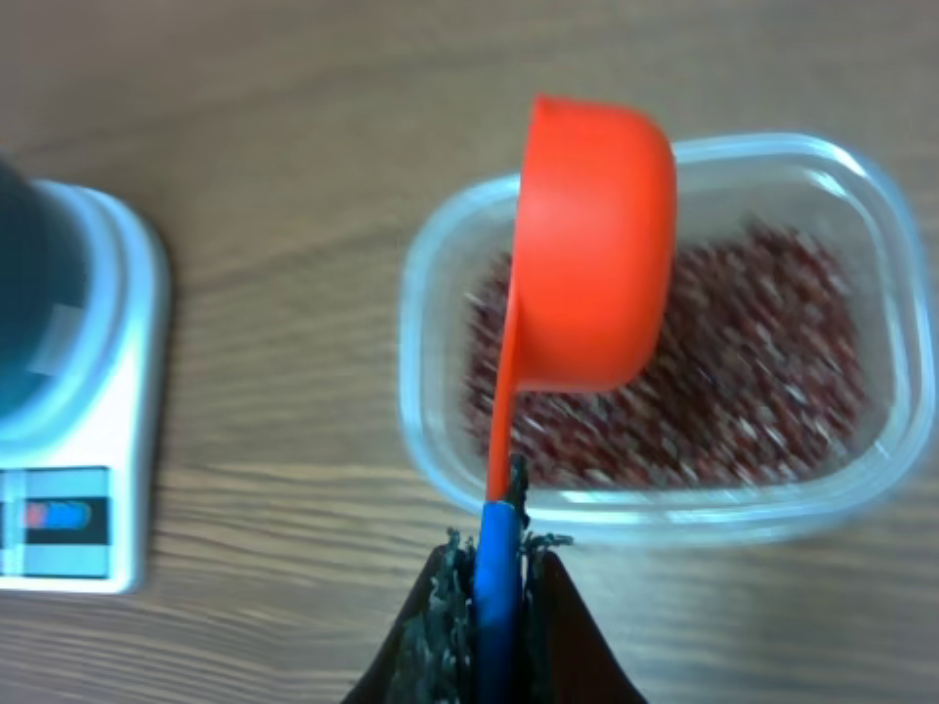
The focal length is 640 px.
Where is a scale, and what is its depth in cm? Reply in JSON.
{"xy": [32, 489], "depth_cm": 33.0}
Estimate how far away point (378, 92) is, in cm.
33.7
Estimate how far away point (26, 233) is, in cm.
28.3
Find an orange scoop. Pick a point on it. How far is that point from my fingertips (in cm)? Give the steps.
Where the fingertips would meet: pixel (513, 582), depth ≈ 9.5 cm
Orange scoop: pixel (595, 208), depth ≈ 10.7 cm
Ahead = object depth - fingertip depth = 10.7 - 9.5 = 1.2 cm
Right of the fingertips ≈ 1.4 cm
Down from the fingertips ≈ -5.9 cm
Distance = √(ahead² + right² + down²) = √(1.2² + 1.4² + (-5.9)²) = 6.2 cm
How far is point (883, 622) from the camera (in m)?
0.217
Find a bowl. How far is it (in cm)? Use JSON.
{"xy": [853, 208], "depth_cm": 18.8}
